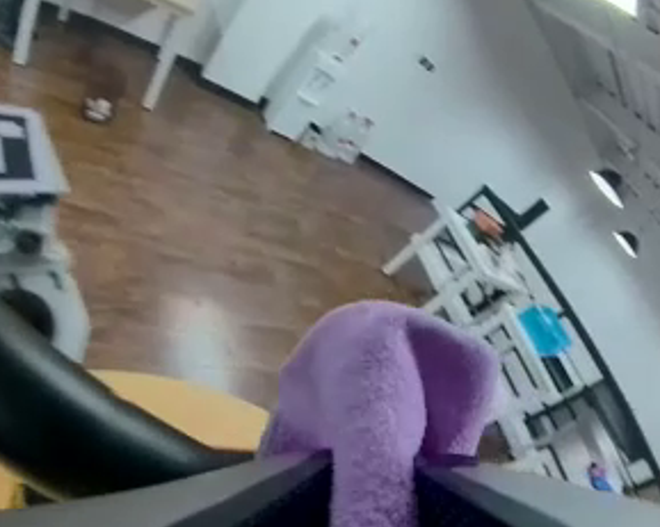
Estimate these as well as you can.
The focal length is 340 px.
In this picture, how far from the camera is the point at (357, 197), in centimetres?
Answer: roughly 341.2cm
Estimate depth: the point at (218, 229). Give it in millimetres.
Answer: roughly 1944mm
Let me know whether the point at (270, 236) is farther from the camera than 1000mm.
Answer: yes
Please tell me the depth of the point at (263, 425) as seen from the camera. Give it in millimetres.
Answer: roughly 586mm
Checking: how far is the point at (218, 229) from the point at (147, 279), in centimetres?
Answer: roughly 56.5cm
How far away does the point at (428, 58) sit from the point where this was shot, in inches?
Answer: roughly 124.4in
